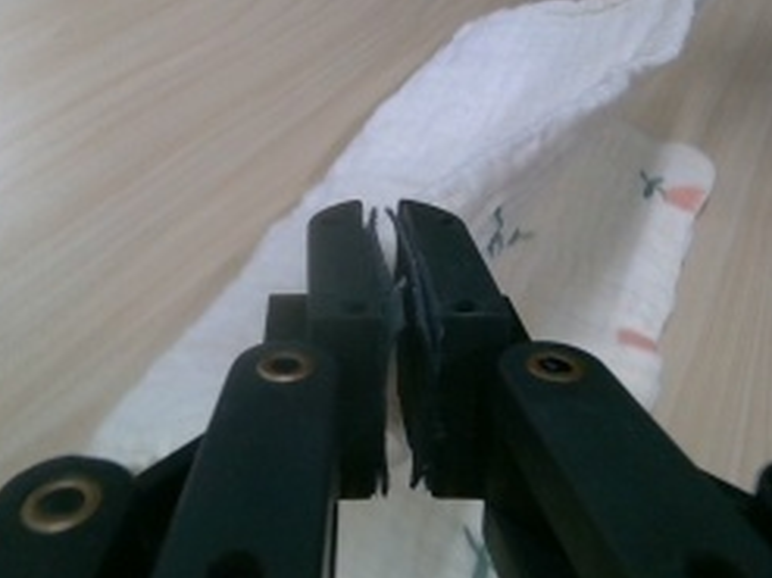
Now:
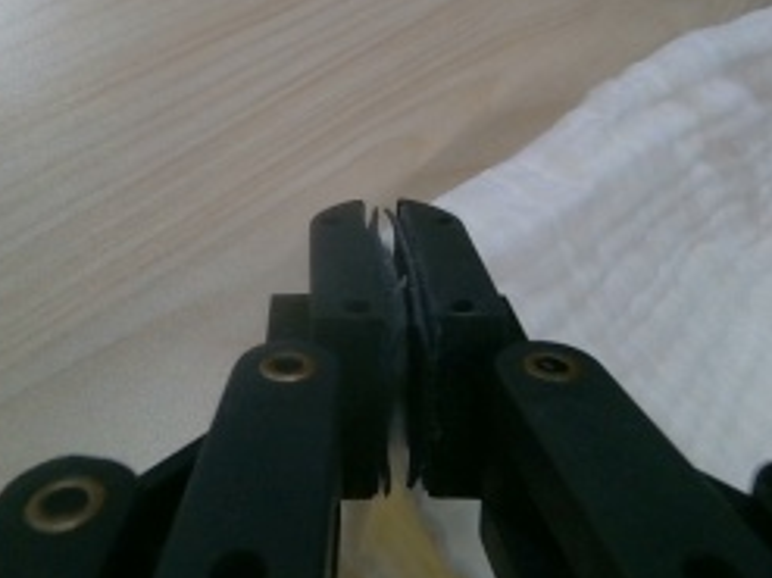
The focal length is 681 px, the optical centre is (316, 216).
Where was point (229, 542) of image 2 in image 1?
on the gripper
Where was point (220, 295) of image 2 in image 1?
[91, 407]
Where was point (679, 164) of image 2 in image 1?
hidden
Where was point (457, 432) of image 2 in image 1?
on the gripper
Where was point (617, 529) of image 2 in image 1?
on the gripper
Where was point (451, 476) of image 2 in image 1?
on the gripper
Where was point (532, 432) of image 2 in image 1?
on the gripper
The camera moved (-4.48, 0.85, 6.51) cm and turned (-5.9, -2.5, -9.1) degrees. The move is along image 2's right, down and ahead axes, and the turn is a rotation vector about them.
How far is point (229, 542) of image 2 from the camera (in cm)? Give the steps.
In image 1: it moves with the camera, so can't triangulate
Depth by eye: about 5.1 cm
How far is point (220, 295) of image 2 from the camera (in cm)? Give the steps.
In image 1: (91, 407)
Lens distortion: small
Corrected for the turn = (91, 407) rotated by (5.9, 2.5, 9.1) degrees = (107, 297)
Disparity in x = 107 - 220 = -113 px
Pixels from centre = 107 - 316 = -209 px
Depth = (focal length * move right - pixels from centre * move ahead) / disparity = (681 * (-4.48) - (-209) * 6.51) / (-113) = (-3050.88 - (-1360.59)) / (-113) = -1690.29 / (-113) = 15.0 cm
